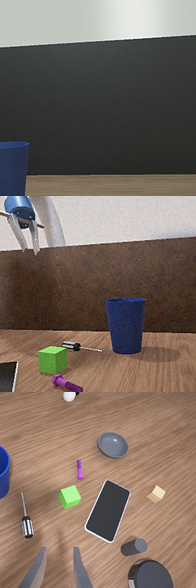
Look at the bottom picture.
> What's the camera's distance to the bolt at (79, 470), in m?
That's 0.479 m.
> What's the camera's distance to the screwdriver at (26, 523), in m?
That's 0.371 m.
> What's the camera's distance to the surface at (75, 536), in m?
That's 0.412 m.
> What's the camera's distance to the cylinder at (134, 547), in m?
That's 0.380 m.
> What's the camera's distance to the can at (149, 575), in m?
That's 0.392 m.
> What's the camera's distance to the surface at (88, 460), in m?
That's 0.518 m.
